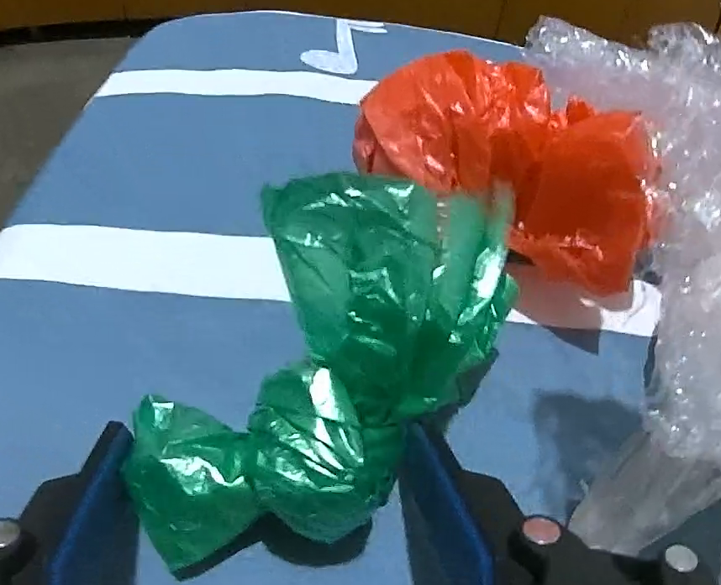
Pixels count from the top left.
Which is the more distant of pixel (402, 47) and pixel (187, 128)? Use a full sentence.
Between pixel (402, 47) and pixel (187, 128), the object deeper in the scene is pixel (402, 47).
how far is pixel (5, 352) from pixel (402, 47) in real life
Use a full sentence.
The segment joining pixel (402, 47) and pixel (5, 352) has a length of 289 mm.
Distance between pixel (571, 445) and pixel (624, 257) please
Use a full sentence.
The distance from pixel (571, 445) to pixel (624, 257) is 59 mm.
Which lies at the greater depth: pixel (5, 352) or pixel (340, 195)? Use a full sentence.
Of the two, pixel (5, 352) and pixel (340, 195), the farther is pixel (5, 352).
How far apart are pixel (187, 128) and pixel (340, 195) in real space, point to point? Use a full sentence.
As the crow flies, pixel (187, 128) to pixel (340, 195) is 141 mm.
